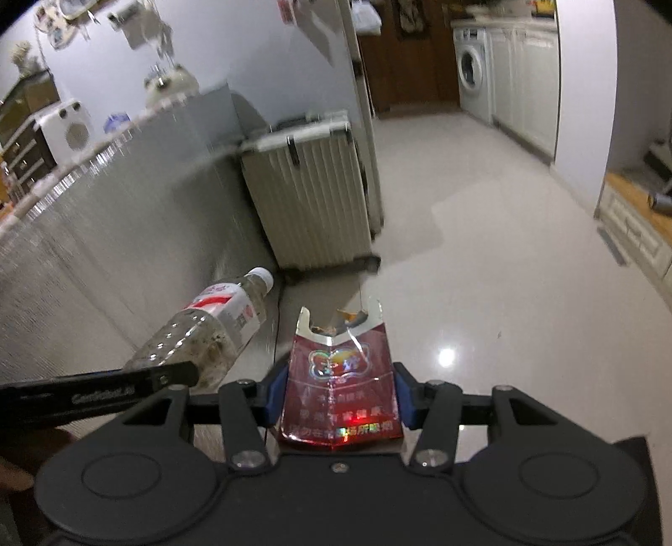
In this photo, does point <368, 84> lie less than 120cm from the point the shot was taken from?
Nope.

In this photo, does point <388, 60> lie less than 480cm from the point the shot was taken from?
Yep.

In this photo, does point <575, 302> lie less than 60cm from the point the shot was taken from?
Nope.

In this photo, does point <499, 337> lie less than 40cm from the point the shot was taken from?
Nope.

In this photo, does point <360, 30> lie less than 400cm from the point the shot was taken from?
Yep.

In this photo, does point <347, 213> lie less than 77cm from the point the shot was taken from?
Nope.

